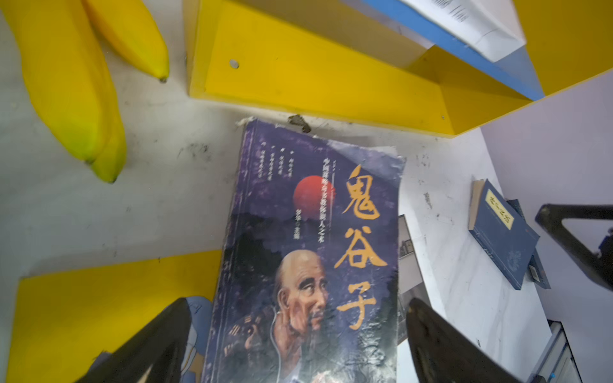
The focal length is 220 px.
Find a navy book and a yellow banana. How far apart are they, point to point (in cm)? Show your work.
Navy book: at (499, 228), depth ~ 44.5 cm
Yellow banana: at (122, 19), depth ~ 13.8 cm
Offset in the image plane ~ 55.3 cm
Depth offset = 44.5 - 13.8 = 30.7 cm
Distance = sqrt(offset in the image plane**2 + depth offset**2) = sqrt(55.3**2 + 30.7**2) = 63.3 cm
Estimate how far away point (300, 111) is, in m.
0.27
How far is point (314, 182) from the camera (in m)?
0.18
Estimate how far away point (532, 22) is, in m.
0.35
